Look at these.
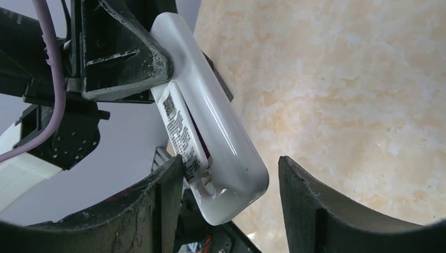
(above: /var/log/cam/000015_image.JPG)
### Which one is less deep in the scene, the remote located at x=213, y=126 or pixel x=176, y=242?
The remote located at x=213, y=126 is nearer the lens.

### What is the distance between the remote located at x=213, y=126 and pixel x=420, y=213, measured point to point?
The distance is about 10.7 inches.

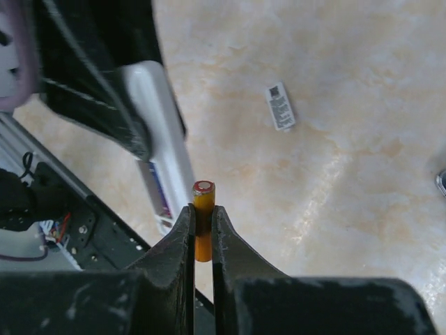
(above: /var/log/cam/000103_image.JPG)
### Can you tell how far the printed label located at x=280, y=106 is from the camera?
Maybe 14.0 inches.

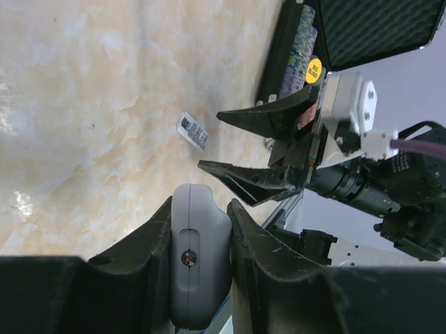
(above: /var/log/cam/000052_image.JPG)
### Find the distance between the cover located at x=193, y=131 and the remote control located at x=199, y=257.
Close to 10.1 inches.

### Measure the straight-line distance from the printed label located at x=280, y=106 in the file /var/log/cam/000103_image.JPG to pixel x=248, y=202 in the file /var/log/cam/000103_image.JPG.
Around 4.8 inches.

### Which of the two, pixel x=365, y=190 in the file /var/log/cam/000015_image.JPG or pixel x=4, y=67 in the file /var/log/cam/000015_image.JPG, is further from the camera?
Pixel x=365, y=190 in the file /var/log/cam/000015_image.JPG is the more distant one.

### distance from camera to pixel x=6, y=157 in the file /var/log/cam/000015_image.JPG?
It's about 11.4 inches away.

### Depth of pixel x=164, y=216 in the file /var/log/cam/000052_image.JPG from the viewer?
It's about 4.5 inches away.

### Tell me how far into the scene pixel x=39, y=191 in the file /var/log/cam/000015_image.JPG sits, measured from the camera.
About 27.5 inches from the camera.

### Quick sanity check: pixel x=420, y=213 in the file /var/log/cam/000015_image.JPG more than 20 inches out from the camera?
no

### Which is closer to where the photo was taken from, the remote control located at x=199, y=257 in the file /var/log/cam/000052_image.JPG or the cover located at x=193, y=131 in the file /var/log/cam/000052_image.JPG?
The remote control is closer.

